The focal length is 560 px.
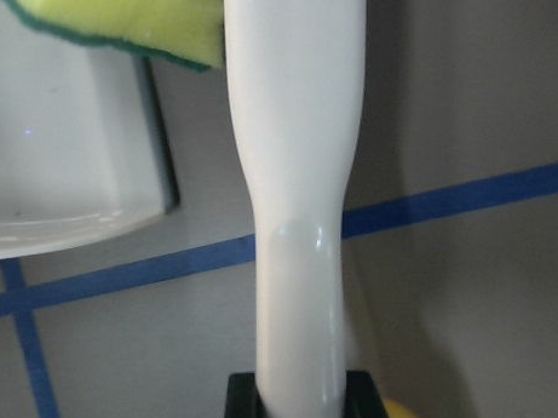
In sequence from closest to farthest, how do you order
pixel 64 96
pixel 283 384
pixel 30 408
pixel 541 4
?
pixel 283 384 < pixel 541 4 < pixel 64 96 < pixel 30 408

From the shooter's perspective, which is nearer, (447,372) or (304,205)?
(304,205)

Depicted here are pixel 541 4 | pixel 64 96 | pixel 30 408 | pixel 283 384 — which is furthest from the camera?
pixel 30 408

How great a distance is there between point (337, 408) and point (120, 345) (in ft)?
0.376

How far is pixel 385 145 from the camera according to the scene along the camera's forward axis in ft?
0.655

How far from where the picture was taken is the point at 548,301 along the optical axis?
194 millimetres

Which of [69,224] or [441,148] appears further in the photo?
[69,224]

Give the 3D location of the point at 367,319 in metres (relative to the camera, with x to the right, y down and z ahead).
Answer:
(0.032, 0.040, 0.206)

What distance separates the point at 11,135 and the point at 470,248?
0.180 m

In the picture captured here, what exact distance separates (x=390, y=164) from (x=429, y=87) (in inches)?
1.14

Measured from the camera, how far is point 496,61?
0.190 m

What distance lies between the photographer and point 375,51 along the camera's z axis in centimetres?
19.7

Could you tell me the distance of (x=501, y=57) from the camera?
0.624 ft

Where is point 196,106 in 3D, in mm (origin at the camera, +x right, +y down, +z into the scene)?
(-31, -39, 211)

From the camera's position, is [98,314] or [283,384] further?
[98,314]

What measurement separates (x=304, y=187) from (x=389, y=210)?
2.38 inches

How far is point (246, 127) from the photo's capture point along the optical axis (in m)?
0.154

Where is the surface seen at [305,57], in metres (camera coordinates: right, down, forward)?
(0.007, -0.040, 0.149)

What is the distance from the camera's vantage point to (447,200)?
197mm

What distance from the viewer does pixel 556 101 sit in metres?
0.188

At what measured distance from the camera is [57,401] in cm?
23.4

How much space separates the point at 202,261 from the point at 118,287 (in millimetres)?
38

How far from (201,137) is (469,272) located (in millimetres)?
108
